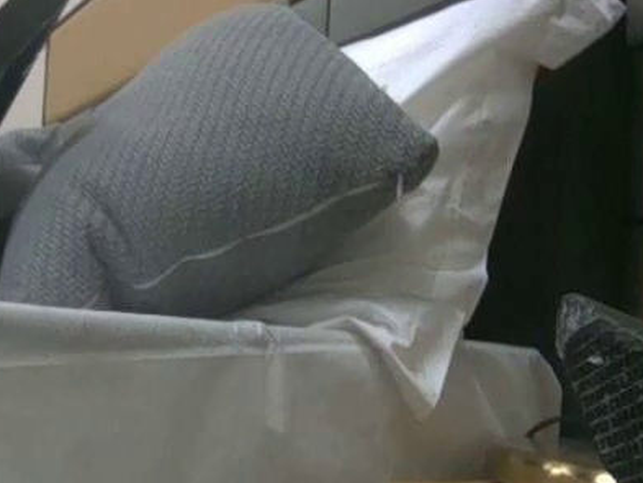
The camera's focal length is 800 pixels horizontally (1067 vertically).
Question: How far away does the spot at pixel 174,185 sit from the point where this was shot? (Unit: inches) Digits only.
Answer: 24.1

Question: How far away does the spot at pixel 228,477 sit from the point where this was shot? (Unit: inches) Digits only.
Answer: 21.4

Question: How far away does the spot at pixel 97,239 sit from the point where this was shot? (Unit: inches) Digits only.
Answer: 23.4

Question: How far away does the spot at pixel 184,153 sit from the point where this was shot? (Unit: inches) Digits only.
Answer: 24.4

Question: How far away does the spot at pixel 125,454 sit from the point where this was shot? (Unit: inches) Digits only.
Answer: 19.7

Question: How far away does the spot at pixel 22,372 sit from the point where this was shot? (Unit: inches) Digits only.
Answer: 18.5

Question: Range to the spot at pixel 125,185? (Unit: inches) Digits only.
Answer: 24.0

